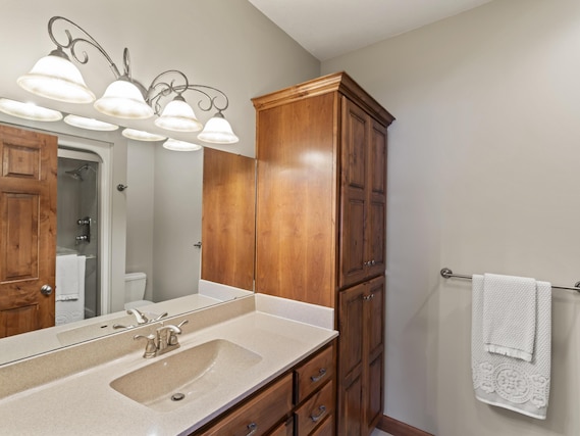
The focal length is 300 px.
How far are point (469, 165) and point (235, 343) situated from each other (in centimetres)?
171

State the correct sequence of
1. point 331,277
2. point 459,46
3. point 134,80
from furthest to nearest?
point 459,46, point 331,277, point 134,80

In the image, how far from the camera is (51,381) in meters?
0.99

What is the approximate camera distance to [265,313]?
1.79 metres

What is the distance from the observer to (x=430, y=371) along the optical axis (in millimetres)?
2030

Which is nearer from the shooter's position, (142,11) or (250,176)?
(142,11)

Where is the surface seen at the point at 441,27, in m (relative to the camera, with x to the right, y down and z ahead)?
(0.98, -1.24, 2.01)

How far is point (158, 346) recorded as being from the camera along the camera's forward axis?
4.02 ft

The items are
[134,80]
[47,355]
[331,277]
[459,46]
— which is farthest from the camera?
[459,46]

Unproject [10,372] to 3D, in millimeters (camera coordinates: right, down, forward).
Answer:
(-871, 479, 902)

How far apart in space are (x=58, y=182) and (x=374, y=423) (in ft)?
7.37

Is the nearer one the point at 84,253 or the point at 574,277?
the point at 84,253

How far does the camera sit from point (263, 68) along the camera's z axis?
193cm

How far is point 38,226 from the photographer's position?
101cm

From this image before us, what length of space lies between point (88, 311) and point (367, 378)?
1602mm

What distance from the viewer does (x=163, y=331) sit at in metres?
1.25

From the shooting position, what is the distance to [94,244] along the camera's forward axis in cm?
117

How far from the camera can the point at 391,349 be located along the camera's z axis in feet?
7.12

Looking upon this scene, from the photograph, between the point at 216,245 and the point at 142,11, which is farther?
the point at 216,245

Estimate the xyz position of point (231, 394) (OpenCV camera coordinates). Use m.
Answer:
(-0.19, 0.57, 0.97)

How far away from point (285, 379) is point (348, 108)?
4.39 ft

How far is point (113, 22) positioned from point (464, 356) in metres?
2.54

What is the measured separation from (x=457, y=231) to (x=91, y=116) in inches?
80.8
